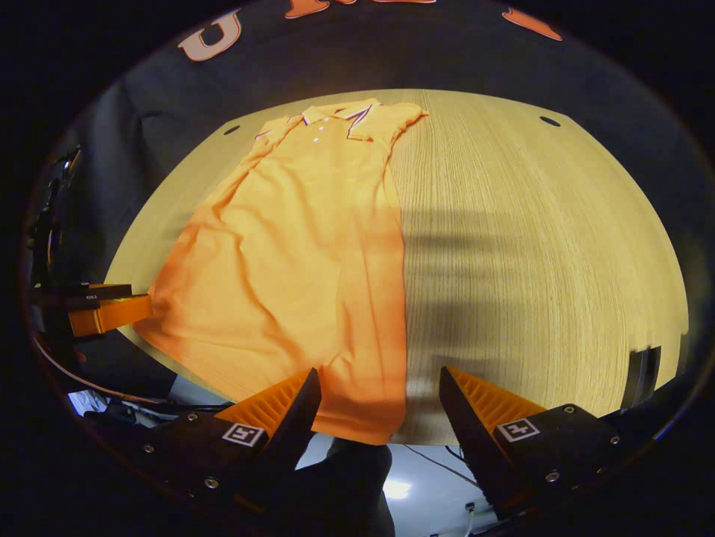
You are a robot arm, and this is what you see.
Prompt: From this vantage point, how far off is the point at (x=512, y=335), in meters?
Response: about 0.149 meters

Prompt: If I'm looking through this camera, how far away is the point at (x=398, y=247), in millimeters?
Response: about 203 millimeters

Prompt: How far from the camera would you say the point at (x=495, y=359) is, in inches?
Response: about 5.6 inches

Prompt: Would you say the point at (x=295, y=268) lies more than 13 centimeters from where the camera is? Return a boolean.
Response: true

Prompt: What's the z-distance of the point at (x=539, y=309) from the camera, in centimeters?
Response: about 15.2 centimeters

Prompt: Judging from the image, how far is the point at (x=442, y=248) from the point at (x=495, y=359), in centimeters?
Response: about 11.3 centimeters

